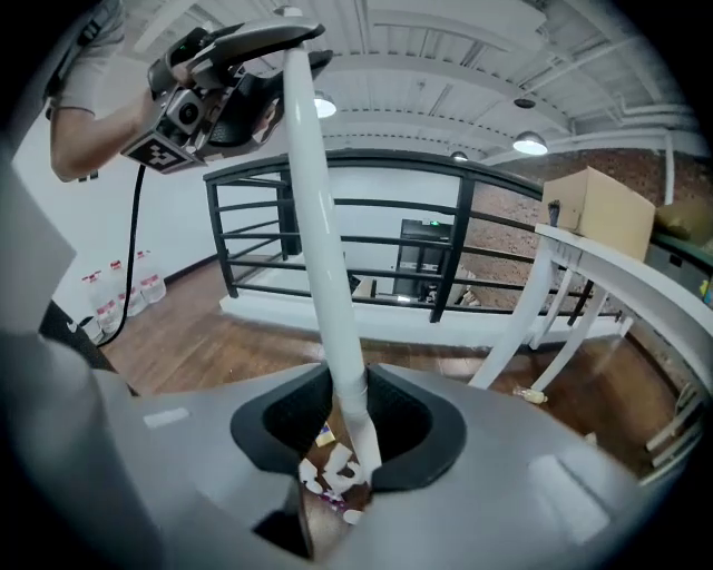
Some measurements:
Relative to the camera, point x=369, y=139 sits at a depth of 4559 mm.
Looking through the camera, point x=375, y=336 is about 986 mm away.
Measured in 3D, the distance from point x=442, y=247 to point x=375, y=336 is 630 mm.
